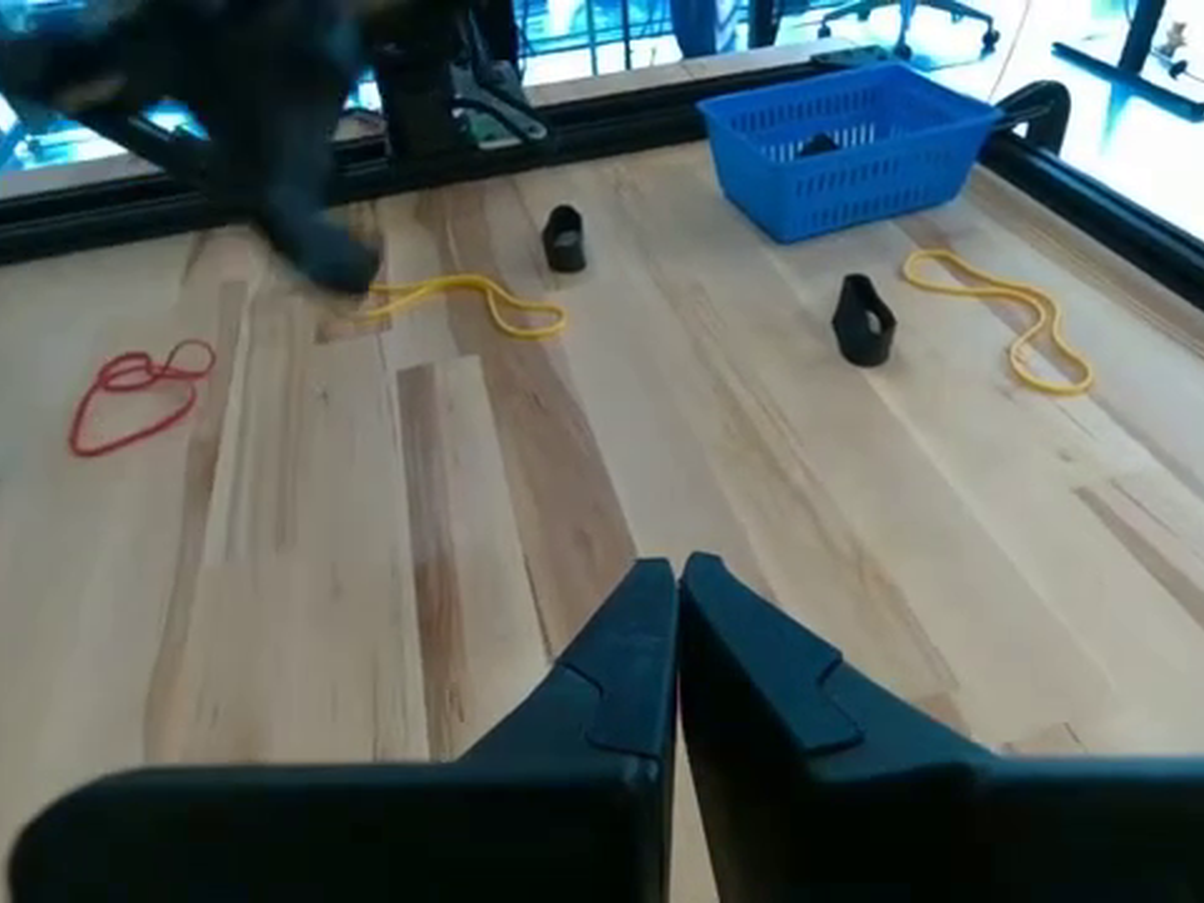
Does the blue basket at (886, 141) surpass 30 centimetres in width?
no
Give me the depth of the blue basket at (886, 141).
About 46.2 centimetres from the camera.
